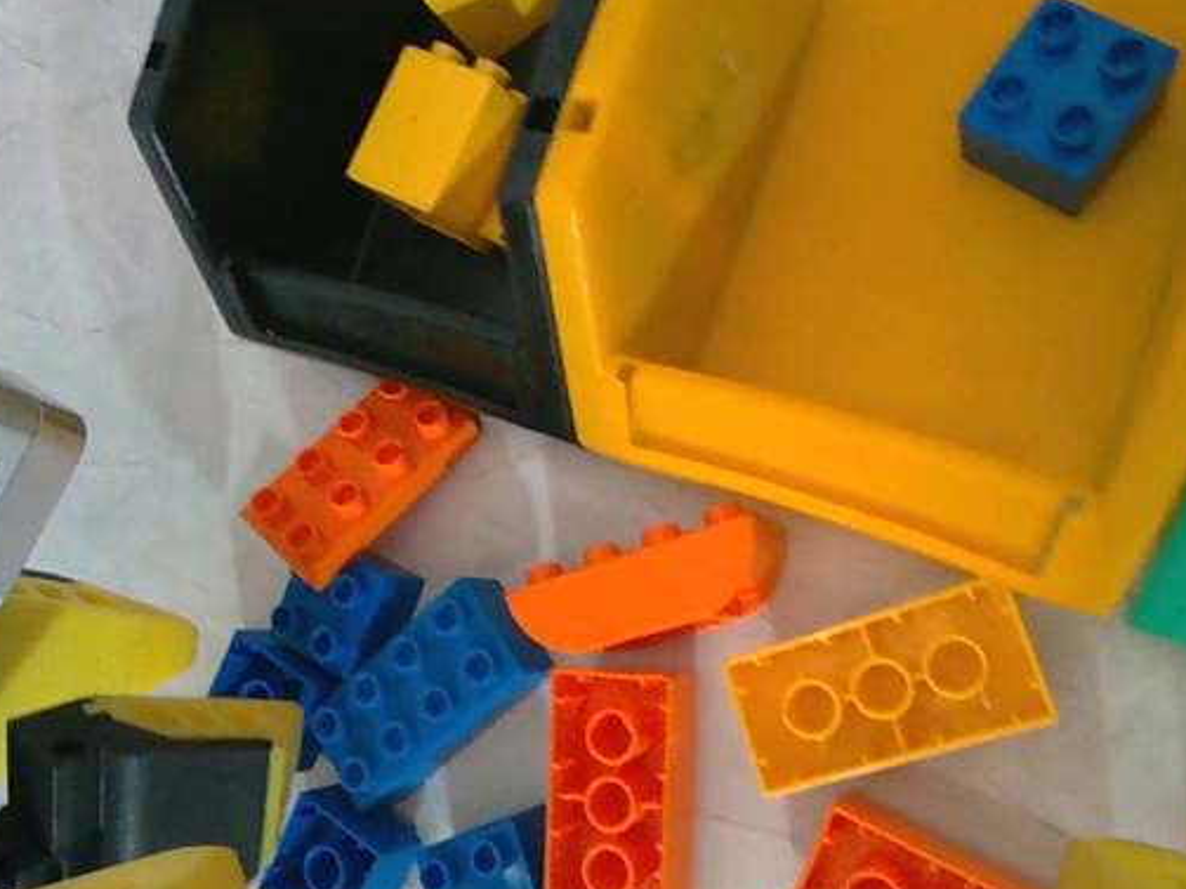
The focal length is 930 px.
Estimate depth: the yellow bin at (x=833, y=281).
About 228 mm

The blue brick: how wide?
About 33 mm

The blue brick — depth?
About 189 mm

